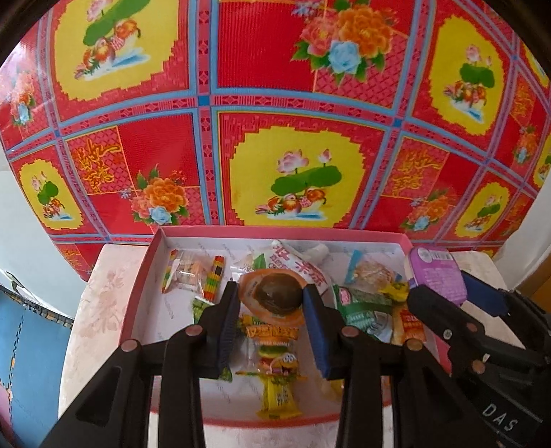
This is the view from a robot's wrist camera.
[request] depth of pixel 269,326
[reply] Roughly 14.5 centimetres
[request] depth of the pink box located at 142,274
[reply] Roughly 16.6 centimetres
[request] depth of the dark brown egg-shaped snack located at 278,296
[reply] Roughly 11.2 centimetres
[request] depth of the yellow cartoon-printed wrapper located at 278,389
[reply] Roughly 12.1 centimetres
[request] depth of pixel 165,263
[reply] Roughly 20.4 centimetres
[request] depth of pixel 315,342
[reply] Roughly 8.2 centimetres
